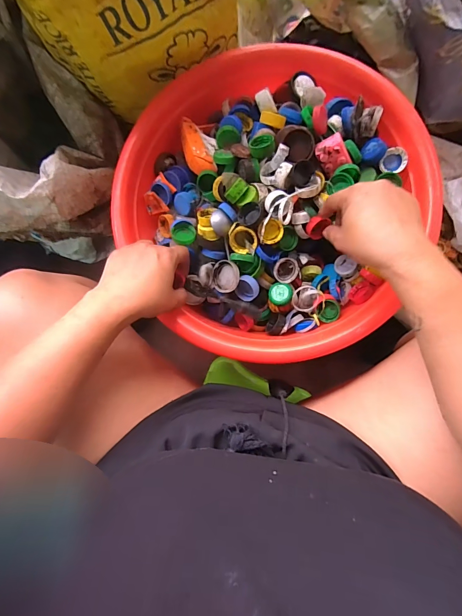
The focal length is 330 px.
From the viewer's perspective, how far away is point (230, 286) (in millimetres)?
415

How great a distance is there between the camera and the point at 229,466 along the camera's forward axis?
0.226 m

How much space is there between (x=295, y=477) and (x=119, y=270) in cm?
25.0

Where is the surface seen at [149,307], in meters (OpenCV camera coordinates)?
(-0.085, -0.001, 0.340)

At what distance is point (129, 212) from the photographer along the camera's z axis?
42.4 cm

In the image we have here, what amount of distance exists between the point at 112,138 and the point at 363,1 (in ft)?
1.401

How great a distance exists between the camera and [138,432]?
0.359 m

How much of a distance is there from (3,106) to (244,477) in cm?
88.2

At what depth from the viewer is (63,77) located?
483 millimetres

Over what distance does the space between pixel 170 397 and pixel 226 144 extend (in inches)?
13.11

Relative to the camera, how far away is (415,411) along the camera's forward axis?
33.9 centimetres

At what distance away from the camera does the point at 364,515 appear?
201 millimetres

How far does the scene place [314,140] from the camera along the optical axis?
39.0 cm

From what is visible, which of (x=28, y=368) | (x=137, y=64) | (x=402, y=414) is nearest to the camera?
(x=28, y=368)

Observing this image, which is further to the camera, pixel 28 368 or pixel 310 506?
pixel 28 368

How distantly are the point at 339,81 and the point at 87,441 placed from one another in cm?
51.6

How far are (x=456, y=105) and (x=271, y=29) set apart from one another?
33.1 centimetres

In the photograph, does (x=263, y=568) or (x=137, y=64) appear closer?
(x=263, y=568)

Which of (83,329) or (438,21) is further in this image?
(438,21)

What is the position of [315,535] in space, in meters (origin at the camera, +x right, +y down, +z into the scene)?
(0.049, 0.132, 0.190)

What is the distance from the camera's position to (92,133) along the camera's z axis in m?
0.494

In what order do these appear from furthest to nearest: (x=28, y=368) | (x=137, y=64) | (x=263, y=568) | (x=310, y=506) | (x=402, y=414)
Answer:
(x=137, y=64), (x=402, y=414), (x=28, y=368), (x=310, y=506), (x=263, y=568)

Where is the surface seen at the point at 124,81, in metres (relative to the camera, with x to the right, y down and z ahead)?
(-0.147, -0.312, 0.450)
